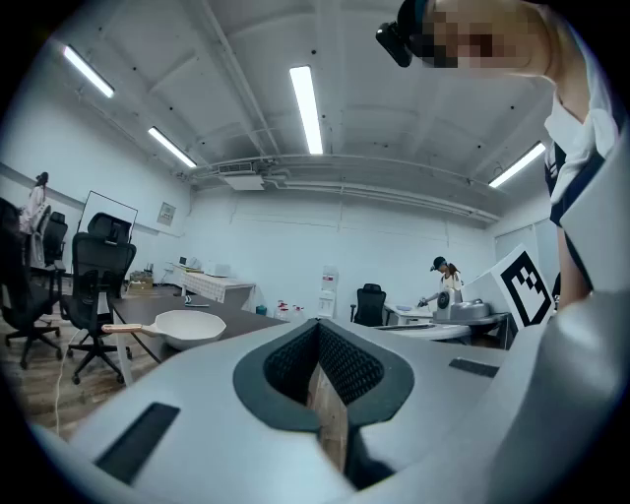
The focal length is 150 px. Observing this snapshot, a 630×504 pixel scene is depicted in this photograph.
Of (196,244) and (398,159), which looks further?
(196,244)

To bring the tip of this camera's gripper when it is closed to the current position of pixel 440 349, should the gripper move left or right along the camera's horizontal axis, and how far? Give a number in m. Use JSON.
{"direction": "right", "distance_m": 0.050}

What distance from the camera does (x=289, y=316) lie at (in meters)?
2.49

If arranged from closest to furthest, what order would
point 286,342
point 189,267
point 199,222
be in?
point 286,342
point 189,267
point 199,222

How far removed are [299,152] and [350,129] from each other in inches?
48.45

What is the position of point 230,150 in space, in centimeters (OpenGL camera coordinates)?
(-204.9, 235.9, -291.1)

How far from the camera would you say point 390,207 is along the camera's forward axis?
333.0cm

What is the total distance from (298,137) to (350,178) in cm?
146.5

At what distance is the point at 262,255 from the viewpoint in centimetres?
329.6

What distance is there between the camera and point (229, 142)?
2664 millimetres

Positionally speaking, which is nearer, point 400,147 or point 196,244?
point 400,147

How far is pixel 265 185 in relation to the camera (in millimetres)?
3433

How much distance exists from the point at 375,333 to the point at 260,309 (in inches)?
130.68

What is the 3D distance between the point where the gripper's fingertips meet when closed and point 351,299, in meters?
3.04

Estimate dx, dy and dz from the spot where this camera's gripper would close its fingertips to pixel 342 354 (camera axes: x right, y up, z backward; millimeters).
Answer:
(8, -13, 30)

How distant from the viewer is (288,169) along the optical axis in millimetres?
3049

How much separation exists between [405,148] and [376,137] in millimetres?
708

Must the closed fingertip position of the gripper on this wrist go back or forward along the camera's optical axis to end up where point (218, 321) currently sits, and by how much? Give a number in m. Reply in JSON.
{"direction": "forward", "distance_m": 0.524}

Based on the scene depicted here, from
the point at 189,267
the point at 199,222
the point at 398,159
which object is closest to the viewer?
the point at 398,159

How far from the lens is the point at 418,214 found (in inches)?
127.95

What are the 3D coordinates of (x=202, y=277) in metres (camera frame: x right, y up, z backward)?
(-2.102, -0.539, -2.336)

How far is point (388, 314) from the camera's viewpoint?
2304 mm

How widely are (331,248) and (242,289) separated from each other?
202.8cm

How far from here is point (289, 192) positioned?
11.904 feet

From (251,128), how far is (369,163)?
2.56m

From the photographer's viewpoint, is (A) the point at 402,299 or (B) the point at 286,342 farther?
(A) the point at 402,299

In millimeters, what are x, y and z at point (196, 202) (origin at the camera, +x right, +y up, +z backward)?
(-3904, 1495, -3978)
